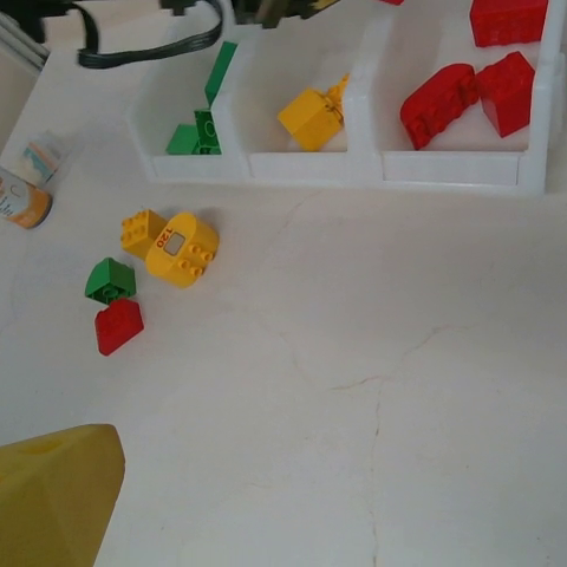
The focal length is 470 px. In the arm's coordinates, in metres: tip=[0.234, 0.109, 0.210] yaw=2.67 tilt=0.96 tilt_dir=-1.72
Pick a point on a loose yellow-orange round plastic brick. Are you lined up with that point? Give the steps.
Loose yellow-orange round plastic brick: pixel (182, 248)
Where the gripper would land if lowered vertically: (493, 477)
Error right in the picture ~ -0.230 m
Error up in the picture ~ 0.178 m
Picture right, in the arm's axes = (cos(yaw), sin(yaw)) = (cos(2.67), sin(2.67)) = (-0.891, 0.454)
Picture up, in the arm's axes = (-sin(yaw), cos(yaw)) = (-0.454, -0.891)
Move = error right * picture right + error up * picture up = -0.230 * (-0.891, 0.454) + 0.178 * (-0.454, -0.891) = (0.124, -0.263) m
Target = tip + move = (0.234, 0.109) + (0.124, -0.263) = (0.358, -0.154) m
Distance to move = sqrt(0.124**2 + (-0.263)**2) = 0.291 m
Lined up (within 0.02 m)? 0.291 >= 0.02, so no
